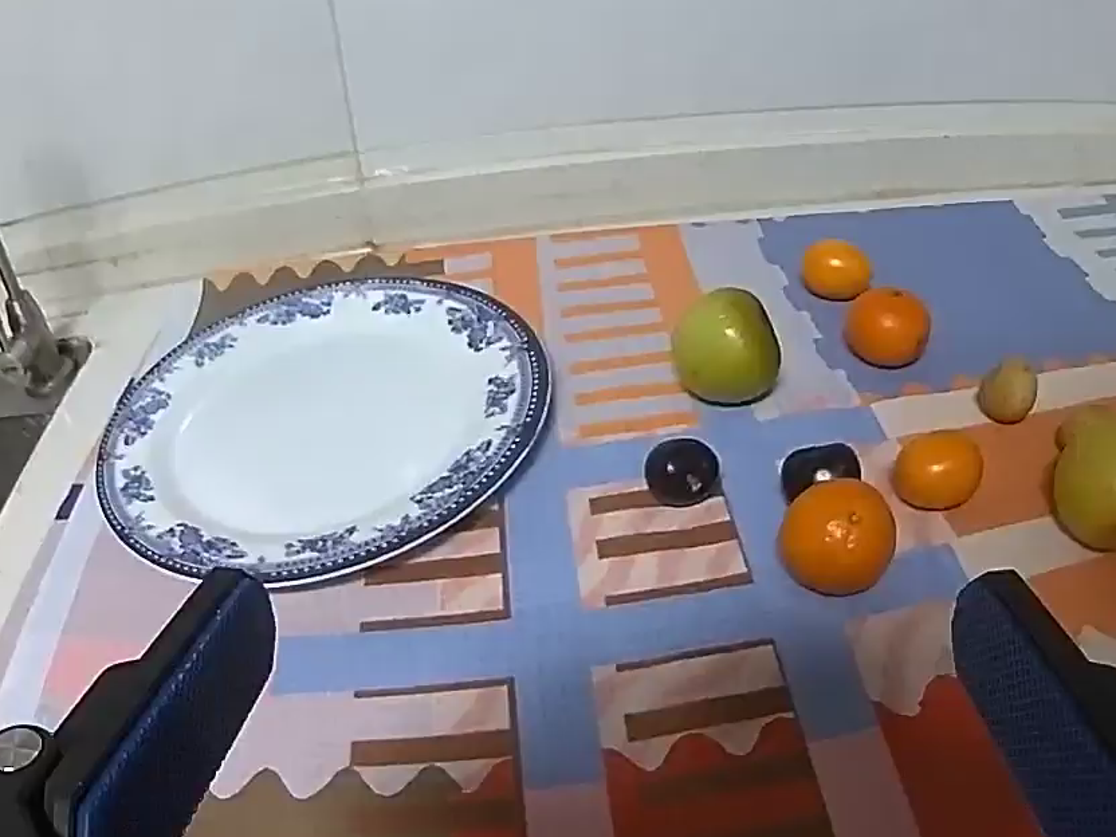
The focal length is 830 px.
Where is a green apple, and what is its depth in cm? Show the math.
Pixel: (726, 345)
Edges: (725, 287), (725, 407)
Size in pixels = 407 - 287 = 120 px
Physical size ≈ 5.1 cm
Depth = focal length × physical size / size in pixels = 830 × 5.1 / 120 = 35.3 cm
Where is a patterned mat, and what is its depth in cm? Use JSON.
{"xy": [691, 771], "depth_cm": 22.0}
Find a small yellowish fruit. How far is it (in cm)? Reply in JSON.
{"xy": [1006, 392], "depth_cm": 33.0}
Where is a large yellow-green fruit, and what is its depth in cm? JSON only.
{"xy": [1109, 478], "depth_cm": 25.8}
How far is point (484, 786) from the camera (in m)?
0.22
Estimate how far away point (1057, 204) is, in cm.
51.3
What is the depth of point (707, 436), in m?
0.35
